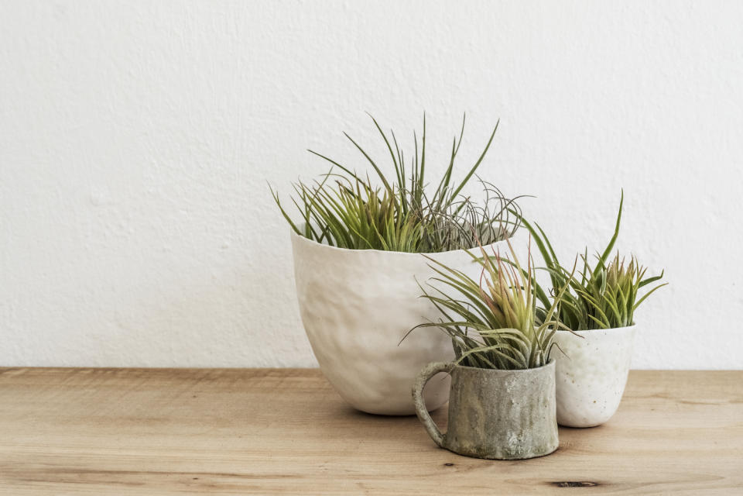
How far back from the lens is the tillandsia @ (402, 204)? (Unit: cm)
Around 87.9 cm.

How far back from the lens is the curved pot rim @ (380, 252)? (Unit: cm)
Around 85.9 cm.

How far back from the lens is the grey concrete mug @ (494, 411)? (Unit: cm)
Around 81.2 cm.

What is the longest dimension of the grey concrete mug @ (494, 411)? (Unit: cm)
I'd put the grey concrete mug @ (494, 411) at 10.5 cm.

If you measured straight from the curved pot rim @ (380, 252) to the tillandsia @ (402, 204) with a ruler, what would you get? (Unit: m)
Straight line: 0.046 m.

